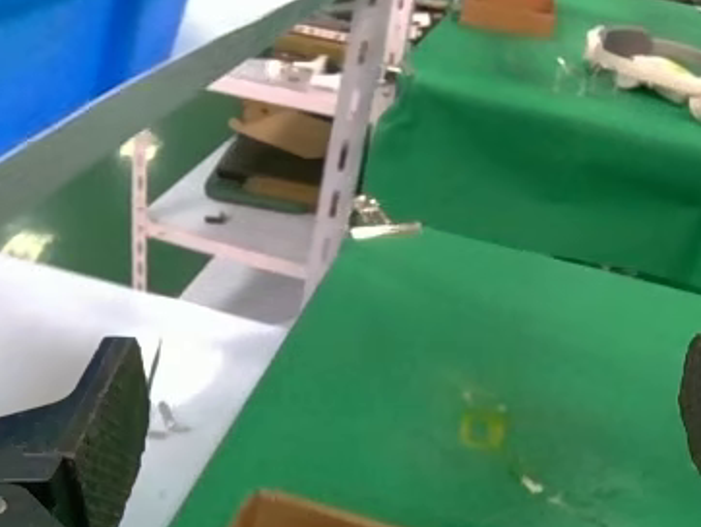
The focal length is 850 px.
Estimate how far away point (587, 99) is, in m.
1.353
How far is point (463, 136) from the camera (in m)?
1.347
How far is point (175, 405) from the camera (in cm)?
76.1
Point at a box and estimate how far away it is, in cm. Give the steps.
Pixel: (508, 6)
Endpoints: (465, 0), (555, 15)
Span in the image = √((555 - 465)² + (15 - 0)²) = 91 px
Actual span ≈ 17.4 cm
Distance from the camera = focal length · actual span / span in the image = 850 · 17.4 / 91 = 162.5 cm
